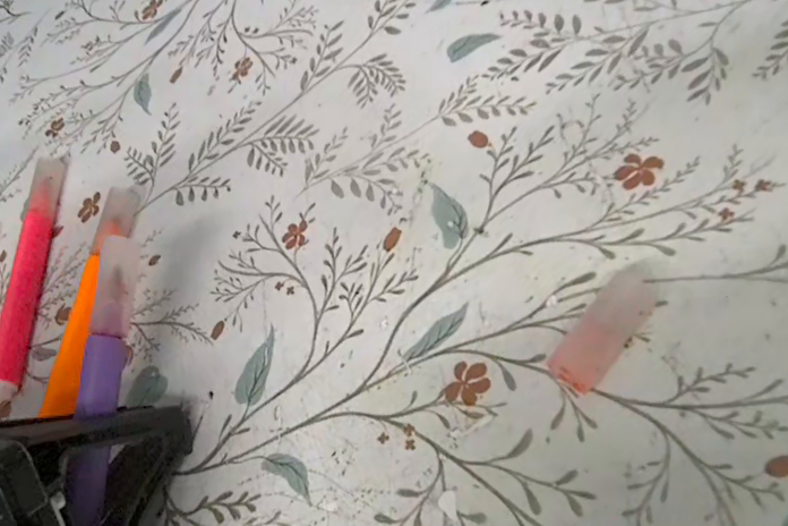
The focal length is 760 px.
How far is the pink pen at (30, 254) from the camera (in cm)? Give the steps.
Physical size ≈ 13.3 cm
Edge pixels: (0, 399), (51, 159)
Apparent size = √((51 - 0)² + (399 - 159)²) = 245 px
Distance = focal length · physical size / apparent size = 760 · 13.3 / 245 = 41.3 cm
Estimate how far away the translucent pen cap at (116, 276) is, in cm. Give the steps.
Physical size ≈ 4.6 cm
Edge pixels: (109, 336), (122, 236)
Apparent size = √((122 - 109)² + (336 - 236)²) = 101 px
Distance = focal length · physical size / apparent size = 760 · 4.6 / 101 = 34.6 cm
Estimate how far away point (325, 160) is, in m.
0.34
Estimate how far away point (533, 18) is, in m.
0.31
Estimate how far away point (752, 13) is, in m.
0.27
